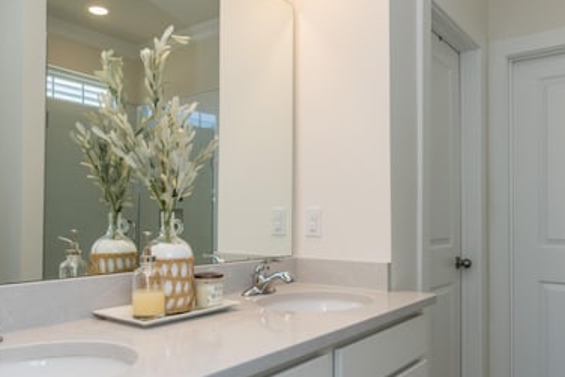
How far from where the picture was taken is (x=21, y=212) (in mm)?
1148

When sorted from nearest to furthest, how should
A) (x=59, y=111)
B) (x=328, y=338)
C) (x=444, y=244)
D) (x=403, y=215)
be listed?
(x=328, y=338) → (x=59, y=111) → (x=403, y=215) → (x=444, y=244)

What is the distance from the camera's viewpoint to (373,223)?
1.70 meters

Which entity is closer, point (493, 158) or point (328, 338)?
point (328, 338)

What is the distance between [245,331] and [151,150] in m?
0.54

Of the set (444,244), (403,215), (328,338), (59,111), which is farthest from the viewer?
(444,244)

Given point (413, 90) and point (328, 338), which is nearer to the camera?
point (328, 338)

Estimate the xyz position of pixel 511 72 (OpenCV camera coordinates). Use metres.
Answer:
(1.21, -0.61, 2.61)

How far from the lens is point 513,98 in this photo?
260 centimetres

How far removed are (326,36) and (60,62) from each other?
1.00 meters

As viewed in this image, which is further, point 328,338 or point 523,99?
point 523,99

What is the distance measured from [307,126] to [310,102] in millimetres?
92

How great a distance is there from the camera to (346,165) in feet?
5.89

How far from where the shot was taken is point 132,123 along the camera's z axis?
1.38 metres

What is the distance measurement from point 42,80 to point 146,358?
74 cm

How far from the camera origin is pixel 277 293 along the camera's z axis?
1.60 m

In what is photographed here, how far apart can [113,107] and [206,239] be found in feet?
1.79

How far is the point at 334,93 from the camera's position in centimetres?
185

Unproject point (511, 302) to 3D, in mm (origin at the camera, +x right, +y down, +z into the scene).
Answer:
(1195, 596, 2525)

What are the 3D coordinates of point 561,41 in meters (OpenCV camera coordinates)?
(1.36, -0.72, 2.41)

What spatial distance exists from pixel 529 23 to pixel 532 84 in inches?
12.1

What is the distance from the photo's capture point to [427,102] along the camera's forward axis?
1933mm

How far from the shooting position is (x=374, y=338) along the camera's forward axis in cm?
125
